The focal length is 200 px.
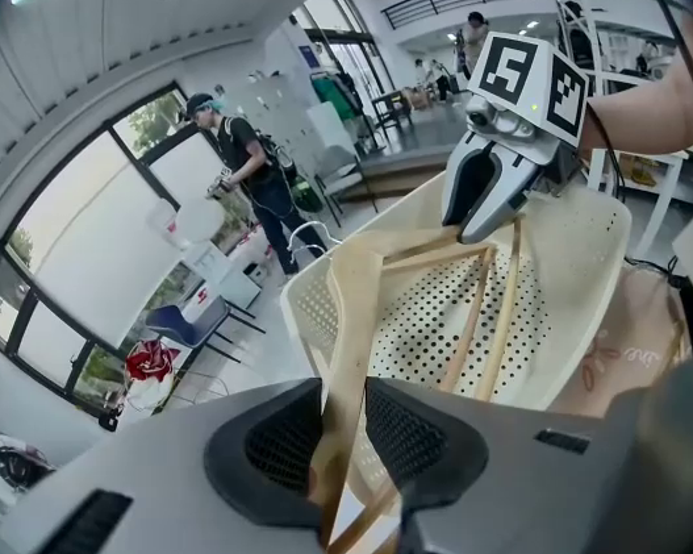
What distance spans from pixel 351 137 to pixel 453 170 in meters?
3.998

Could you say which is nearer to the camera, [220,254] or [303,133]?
[220,254]

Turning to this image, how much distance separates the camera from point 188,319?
150.6cm

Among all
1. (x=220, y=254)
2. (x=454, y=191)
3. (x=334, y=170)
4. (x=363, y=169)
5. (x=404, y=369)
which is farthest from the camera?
(x=363, y=169)

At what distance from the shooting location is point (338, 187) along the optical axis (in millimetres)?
2013

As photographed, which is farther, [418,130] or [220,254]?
[418,130]

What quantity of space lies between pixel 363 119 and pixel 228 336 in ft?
12.129

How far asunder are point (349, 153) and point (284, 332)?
6.344 feet

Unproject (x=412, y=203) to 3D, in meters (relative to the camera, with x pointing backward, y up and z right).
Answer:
(-0.271, 0.107, 0.095)

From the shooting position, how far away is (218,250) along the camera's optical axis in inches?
67.30

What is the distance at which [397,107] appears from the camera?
3.731 meters

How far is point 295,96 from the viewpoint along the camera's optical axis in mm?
1887

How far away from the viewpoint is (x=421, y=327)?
0.919ft

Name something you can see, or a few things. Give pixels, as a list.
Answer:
- basket [583, 267]

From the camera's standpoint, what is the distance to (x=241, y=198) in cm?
241.1

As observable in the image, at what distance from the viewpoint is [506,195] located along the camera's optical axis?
0.138 meters

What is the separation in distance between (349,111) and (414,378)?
3644 mm

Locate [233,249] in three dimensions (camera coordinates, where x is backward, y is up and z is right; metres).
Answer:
(-2.279, 0.349, -1.411)
